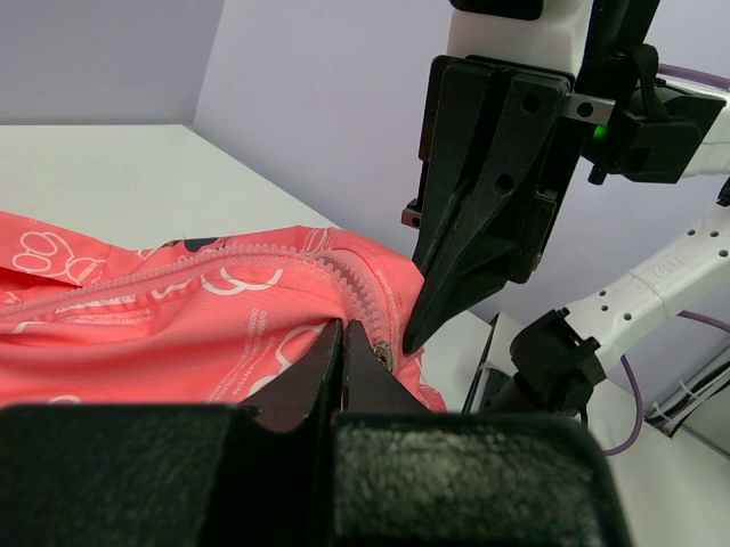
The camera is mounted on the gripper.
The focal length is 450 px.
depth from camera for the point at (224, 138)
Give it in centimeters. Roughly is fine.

About 87 cm

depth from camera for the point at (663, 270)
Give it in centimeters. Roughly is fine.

About 43 cm

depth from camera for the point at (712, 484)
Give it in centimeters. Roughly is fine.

About 65 cm

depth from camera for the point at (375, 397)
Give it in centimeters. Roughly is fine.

About 8 cm

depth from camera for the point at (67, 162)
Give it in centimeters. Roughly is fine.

About 58 cm

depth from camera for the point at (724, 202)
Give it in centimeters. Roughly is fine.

About 43 cm

